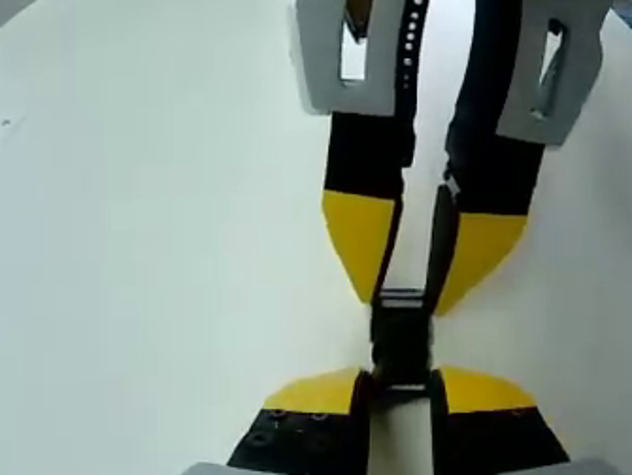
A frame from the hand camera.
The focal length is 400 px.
- Which is nearest the camera out of the surface at (221, 423) and the white table seen at (87, 278)?
= surface at (221, 423)
- the depth at the surface at (287, 189)? Measure in centimeters. Digits only.
= 19
